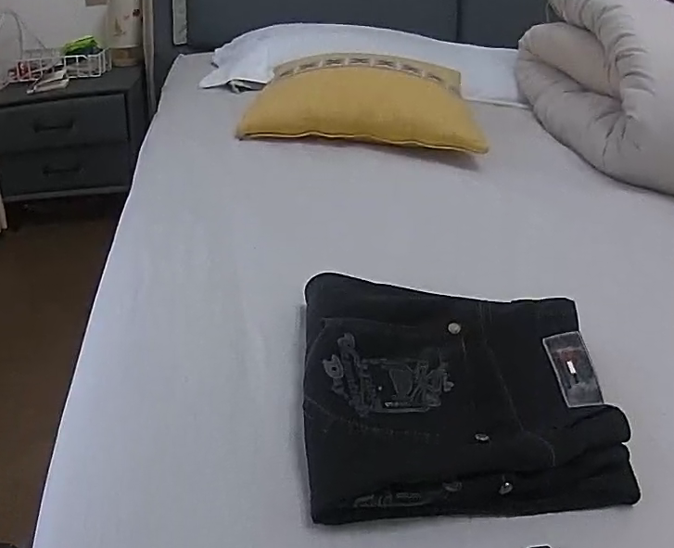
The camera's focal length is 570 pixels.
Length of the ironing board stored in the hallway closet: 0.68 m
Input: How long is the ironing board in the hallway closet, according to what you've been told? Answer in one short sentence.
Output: The ironing board is 0.68 m long.
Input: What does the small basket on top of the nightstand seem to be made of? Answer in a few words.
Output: White wire, perhaps coated metal
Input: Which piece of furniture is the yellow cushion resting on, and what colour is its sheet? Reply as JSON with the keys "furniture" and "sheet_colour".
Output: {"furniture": "bed", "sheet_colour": "white"}
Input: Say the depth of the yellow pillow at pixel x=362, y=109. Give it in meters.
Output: 0.987
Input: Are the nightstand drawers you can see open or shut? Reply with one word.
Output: Shut
